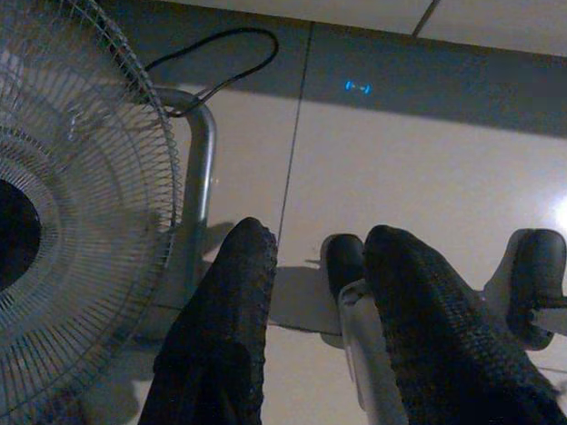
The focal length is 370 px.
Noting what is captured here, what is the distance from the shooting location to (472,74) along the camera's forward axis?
1.914ft

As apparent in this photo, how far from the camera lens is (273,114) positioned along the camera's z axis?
0.600 metres

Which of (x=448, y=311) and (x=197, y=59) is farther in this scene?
(x=197, y=59)

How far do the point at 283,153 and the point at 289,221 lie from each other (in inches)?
4.46

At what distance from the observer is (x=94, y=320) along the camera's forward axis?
32.1 centimetres

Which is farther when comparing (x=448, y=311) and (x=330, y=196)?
(x=330, y=196)

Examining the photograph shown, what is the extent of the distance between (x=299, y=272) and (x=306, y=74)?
1.071 ft

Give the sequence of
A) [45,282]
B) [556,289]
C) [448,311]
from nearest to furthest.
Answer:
[448,311]
[45,282]
[556,289]

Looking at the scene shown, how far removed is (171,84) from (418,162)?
0.416 m

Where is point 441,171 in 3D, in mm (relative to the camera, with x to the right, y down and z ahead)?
(256, -67, 592)

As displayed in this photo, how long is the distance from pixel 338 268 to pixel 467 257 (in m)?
0.216

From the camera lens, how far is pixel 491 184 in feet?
1.932

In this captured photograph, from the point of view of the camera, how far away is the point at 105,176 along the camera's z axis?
38.3 centimetres

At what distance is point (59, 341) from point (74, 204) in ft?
0.464

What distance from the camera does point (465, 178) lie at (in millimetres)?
590

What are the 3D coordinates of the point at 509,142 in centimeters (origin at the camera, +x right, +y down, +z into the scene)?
(36.4, -11.4, 58.5)

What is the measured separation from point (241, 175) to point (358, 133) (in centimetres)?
20.4

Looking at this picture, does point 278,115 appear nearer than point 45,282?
No

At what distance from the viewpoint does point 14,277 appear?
0.347 m

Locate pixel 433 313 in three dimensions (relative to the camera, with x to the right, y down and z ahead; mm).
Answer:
(26, 18, 64)

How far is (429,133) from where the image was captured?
1.939 ft

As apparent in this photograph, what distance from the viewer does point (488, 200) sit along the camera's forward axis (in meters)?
0.590

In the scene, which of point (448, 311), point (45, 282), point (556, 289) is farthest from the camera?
point (556, 289)
